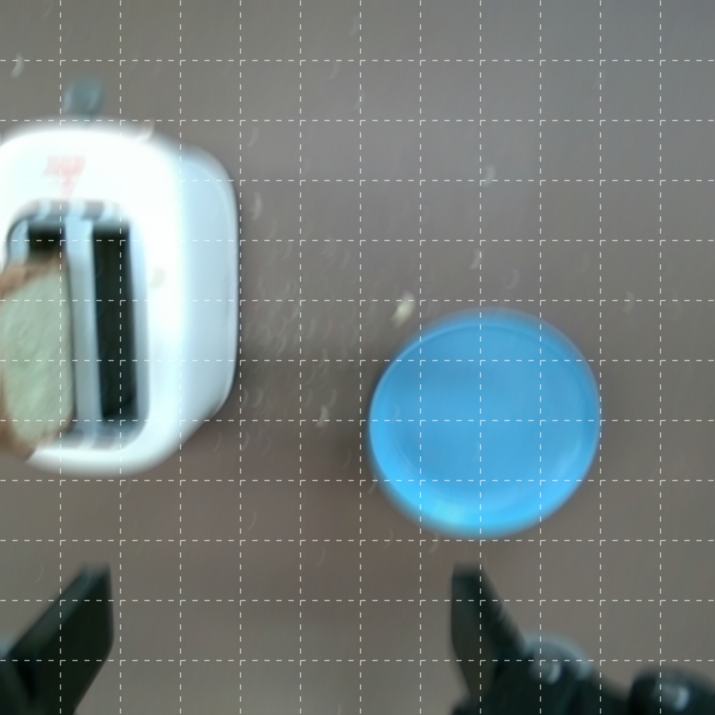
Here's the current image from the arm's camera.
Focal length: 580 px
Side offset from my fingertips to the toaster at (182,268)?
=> 3.0 in left
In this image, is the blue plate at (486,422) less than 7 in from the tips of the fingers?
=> nope
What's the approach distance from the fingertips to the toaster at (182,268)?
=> 8.0 in
